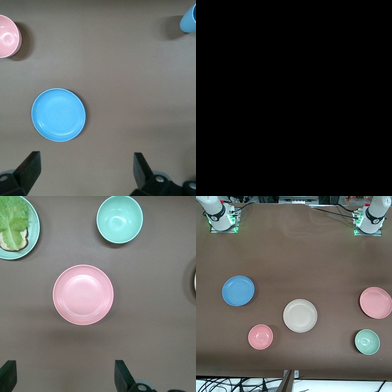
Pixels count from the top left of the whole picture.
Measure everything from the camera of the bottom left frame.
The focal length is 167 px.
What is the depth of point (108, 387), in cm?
61.5
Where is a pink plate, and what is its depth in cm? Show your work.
Location: (83, 294)
Edges: (52, 295), (113, 295)
Size in pixels = 113 - 52 = 61 px
Real size ≈ 19.9 cm
Distance = focal length * real size / size in pixels = 167 * 19.9 / 61 = 54.5 cm
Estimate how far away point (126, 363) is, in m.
0.599
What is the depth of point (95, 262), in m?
0.551
